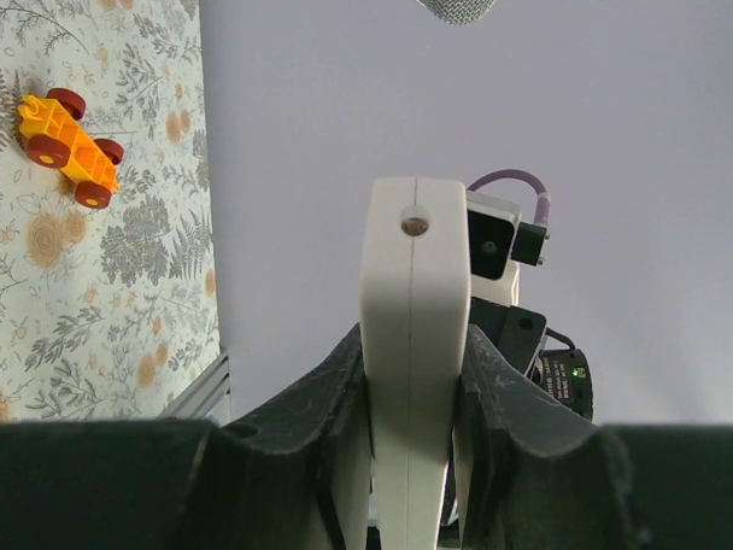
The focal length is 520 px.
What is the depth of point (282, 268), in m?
0.840
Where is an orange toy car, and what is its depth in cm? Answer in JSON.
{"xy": [62, 146], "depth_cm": 40.0}
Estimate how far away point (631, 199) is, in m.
0.826
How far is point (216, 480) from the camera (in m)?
0.039
